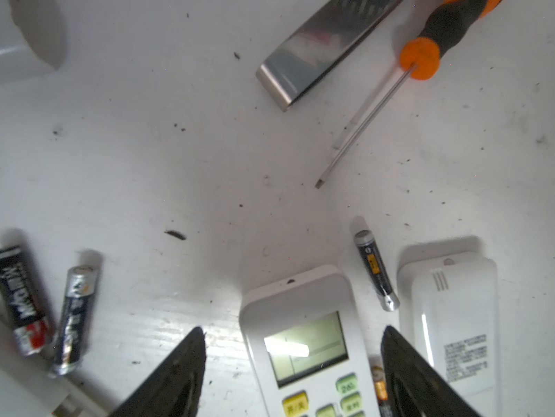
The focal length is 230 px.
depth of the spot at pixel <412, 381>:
0.070 meters
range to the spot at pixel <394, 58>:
0.117 meters
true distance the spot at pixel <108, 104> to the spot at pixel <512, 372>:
0.272 meters
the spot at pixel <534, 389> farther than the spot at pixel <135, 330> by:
0.033 meters
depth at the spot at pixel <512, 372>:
0.146 meters
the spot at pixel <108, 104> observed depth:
0.105 meters
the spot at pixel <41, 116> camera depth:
0.102 meters
